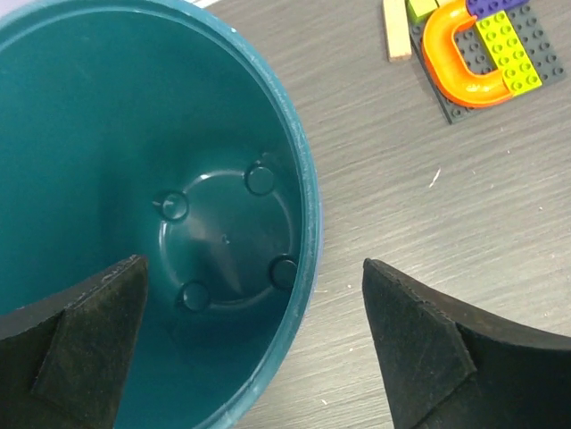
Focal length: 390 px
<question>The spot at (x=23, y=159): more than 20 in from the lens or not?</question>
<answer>no</answer>
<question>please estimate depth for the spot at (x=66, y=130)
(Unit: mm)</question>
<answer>278 mm</answer>
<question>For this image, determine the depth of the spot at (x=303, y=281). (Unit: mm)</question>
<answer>173 mm</answer>
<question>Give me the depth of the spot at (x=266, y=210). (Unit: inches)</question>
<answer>17.4 in</answer>
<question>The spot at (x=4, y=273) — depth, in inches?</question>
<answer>10.3 in</answer>
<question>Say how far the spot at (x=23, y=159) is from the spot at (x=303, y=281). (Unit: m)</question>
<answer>0.228 m</answer>
